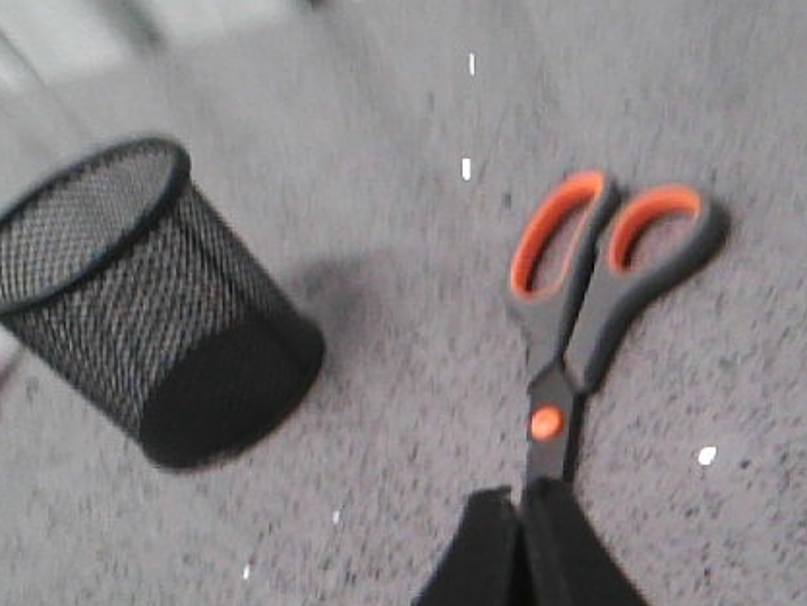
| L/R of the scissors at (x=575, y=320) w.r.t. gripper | right |
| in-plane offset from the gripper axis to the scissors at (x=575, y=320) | right 2.0 cm, then down 4.8 cm |
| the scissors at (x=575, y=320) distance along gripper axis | 19.8 cm |
